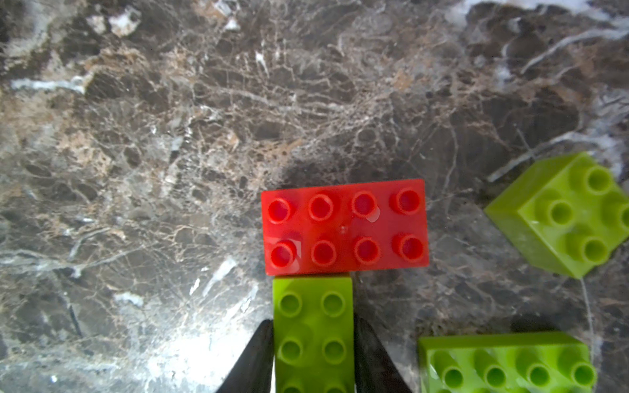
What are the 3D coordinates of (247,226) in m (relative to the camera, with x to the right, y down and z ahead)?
(-0.031, 0.011, 0.108)

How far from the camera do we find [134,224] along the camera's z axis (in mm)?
112

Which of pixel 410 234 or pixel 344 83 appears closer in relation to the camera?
pixel 410 234

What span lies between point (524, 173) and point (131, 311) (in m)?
0.198

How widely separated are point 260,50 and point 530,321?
0.173 meters

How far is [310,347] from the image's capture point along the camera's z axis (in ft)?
0.268

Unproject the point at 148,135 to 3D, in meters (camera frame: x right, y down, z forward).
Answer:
(-0.083, -0.032, 0.112)

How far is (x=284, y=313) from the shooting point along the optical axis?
3.23 inches

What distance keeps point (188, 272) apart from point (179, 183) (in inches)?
1.64

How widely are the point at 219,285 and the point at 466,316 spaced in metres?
0.118

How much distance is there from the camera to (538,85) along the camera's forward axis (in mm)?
100

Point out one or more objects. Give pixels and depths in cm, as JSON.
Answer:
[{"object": "long lime brick", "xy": [313, 354], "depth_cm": 8.1}, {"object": "skewed lime square brick", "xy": [561, 214], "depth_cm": 8.0}, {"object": "red brick", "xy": [344, 226], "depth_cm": 8.4}]

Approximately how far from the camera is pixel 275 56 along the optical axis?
4.25 inches

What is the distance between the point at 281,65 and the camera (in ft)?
0.353

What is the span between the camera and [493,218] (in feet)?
0.323

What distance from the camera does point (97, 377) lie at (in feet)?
0.370

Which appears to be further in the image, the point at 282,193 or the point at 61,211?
the point at 61,211
